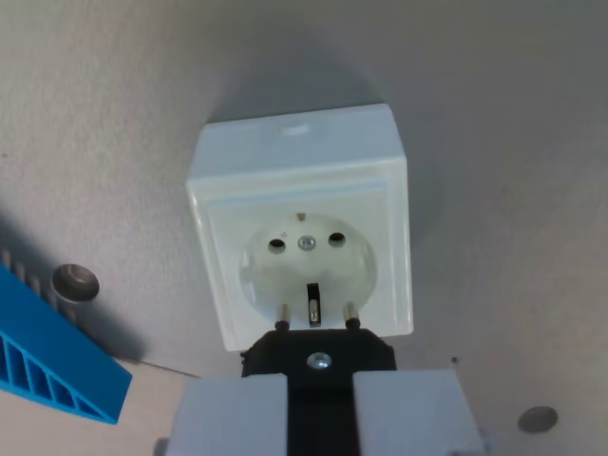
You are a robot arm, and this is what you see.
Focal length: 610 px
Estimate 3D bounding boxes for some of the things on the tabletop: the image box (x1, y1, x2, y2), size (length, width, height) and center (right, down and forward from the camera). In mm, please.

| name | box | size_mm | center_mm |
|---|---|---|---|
| white power socket | [186, 104, 413, 351] | [60, 59, 47] | [1, -2, 194] |

